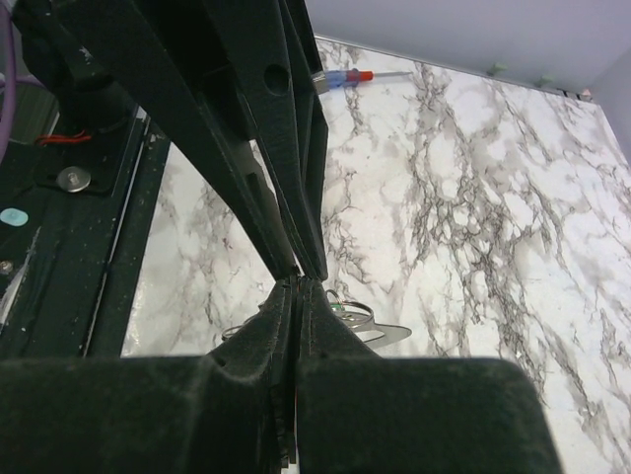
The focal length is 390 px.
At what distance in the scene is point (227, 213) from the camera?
41.1 cm

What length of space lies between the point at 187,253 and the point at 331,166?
20.1 cm

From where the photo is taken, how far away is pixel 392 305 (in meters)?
0.408

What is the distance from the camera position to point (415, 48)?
26.25 inches

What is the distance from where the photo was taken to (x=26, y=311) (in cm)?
32.3

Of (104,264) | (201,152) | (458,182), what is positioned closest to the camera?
(201,152)

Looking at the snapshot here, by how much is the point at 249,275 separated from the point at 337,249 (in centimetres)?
10.0

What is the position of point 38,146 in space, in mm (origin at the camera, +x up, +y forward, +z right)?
(95, 390, -285)

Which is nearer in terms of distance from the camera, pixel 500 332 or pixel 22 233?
pixel 22 233

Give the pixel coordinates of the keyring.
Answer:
[357, 308]

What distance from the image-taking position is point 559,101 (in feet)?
2.191

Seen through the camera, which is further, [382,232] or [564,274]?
[564,274]

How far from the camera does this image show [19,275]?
332 mm

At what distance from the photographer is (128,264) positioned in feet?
1.197

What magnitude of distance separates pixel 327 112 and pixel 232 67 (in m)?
0.413

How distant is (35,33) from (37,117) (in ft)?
0.444

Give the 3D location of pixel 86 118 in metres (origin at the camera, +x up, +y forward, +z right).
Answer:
(0.124, 0.390, -0.237)

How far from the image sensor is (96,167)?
1.289 feet
